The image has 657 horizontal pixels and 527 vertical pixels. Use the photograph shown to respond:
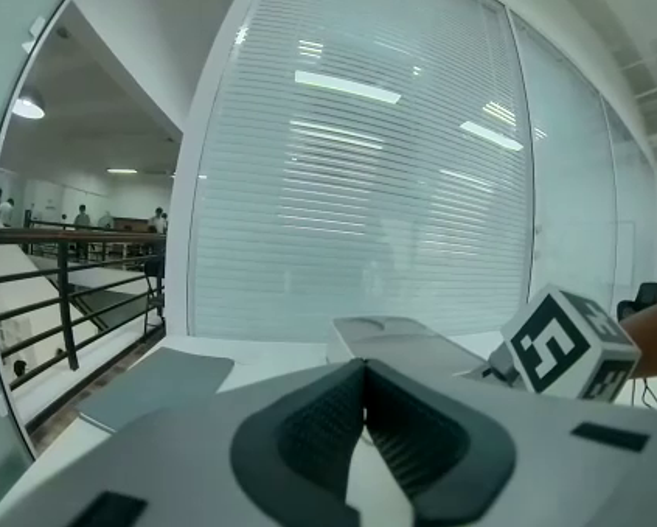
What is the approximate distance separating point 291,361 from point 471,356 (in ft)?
1.083

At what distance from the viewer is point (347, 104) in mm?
523

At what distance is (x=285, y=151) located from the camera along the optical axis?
1.689 ft

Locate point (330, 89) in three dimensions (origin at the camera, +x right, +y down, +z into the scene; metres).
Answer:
(-0.007, -0.446, 0.512)

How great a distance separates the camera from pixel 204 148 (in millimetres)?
482

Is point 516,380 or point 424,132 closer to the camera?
point 516,380

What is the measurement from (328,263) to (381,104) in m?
0.448

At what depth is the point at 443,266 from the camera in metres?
0.612

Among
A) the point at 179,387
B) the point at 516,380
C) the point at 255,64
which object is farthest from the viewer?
the point at 255,64

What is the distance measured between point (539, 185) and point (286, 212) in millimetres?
904

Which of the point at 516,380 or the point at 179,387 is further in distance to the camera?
the point at 179,387

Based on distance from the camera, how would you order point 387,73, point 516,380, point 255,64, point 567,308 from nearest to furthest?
1. point 567,308
2. point 516,380
3. point 255,64
4. point 387,73

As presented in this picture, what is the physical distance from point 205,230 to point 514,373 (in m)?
0.580

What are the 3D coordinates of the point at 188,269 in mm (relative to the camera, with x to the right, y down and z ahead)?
(-318, 18, 505)

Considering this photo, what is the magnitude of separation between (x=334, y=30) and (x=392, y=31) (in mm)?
190

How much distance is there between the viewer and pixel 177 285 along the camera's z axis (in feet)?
1.629

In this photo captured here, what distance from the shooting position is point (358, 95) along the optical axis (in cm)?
52.4

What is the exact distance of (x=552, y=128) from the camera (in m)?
0.639

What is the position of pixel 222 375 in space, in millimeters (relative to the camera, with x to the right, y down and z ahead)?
(-181, 190, 372)

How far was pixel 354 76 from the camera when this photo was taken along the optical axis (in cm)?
51.7

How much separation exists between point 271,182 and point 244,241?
147 mm

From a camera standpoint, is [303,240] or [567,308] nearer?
[567,308]

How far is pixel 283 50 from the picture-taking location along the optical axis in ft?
1.574
